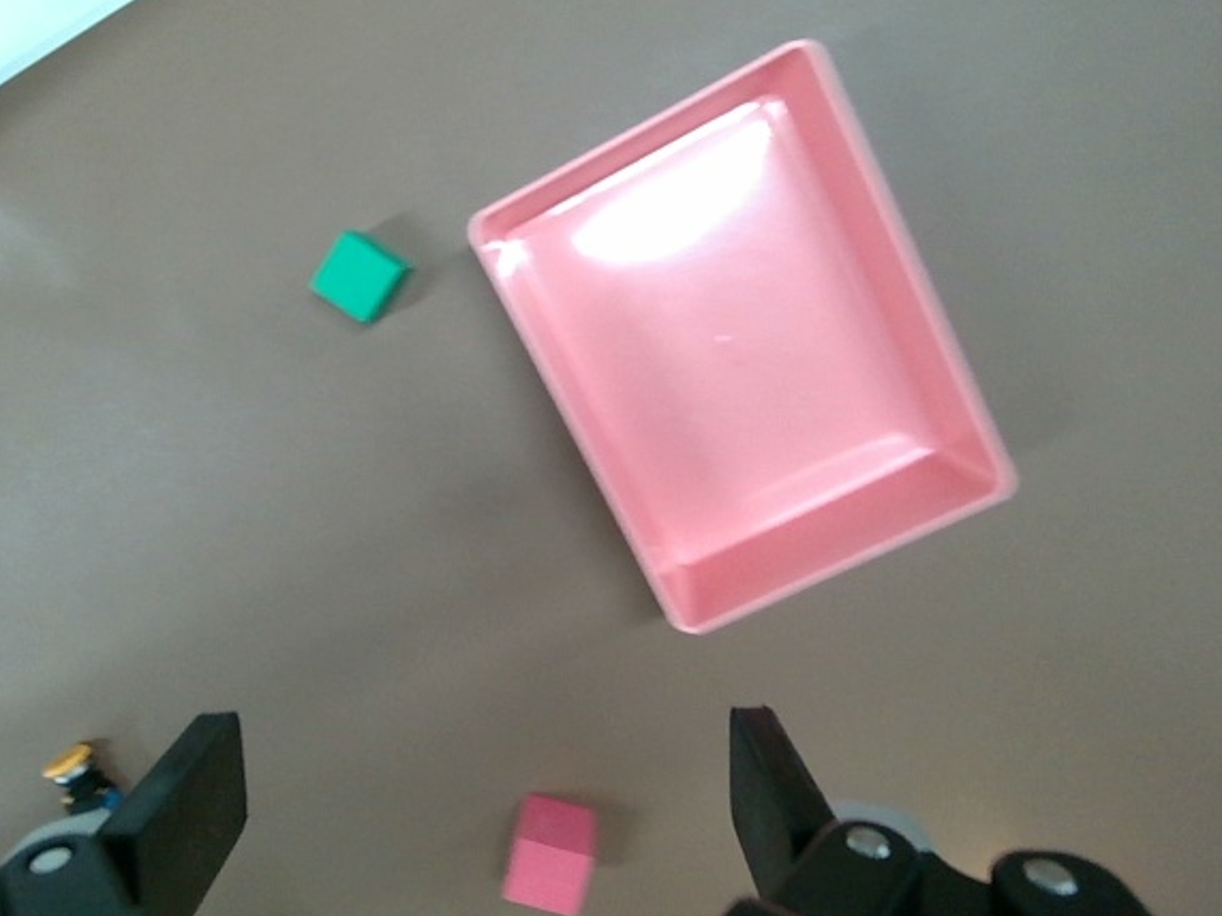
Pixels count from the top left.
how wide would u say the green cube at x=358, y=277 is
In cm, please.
5.2 centimetres

